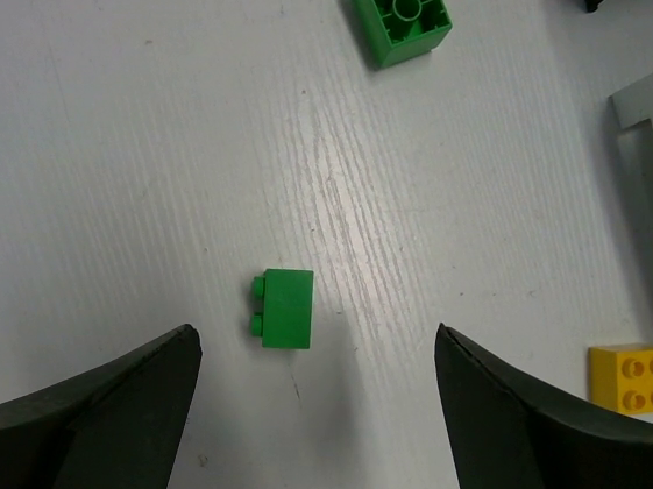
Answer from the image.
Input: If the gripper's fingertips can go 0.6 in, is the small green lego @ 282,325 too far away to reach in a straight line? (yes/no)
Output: yes
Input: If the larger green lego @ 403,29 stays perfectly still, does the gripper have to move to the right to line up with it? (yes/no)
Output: yes
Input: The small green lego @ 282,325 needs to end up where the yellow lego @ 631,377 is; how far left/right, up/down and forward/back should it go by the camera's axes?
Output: right 6.5 in, down 1.1 in, forward 1.4 in
